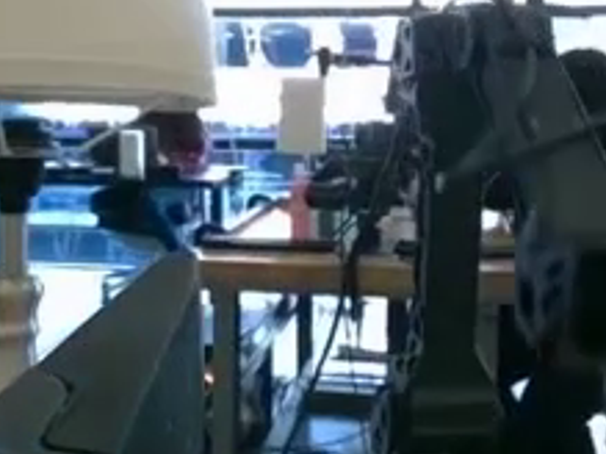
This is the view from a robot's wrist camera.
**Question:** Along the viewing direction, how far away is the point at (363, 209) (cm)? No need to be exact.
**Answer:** That's 202 cm.

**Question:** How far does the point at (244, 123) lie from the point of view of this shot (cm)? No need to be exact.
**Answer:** Looks like 431 cm.

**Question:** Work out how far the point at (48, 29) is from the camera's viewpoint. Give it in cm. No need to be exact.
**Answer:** Estimated at 45 cm.

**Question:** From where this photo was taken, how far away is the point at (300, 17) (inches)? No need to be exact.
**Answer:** 178 in from the camera.

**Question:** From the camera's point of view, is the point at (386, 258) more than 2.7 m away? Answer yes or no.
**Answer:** no

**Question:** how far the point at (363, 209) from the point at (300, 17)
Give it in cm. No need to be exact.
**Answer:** About 270 cm.

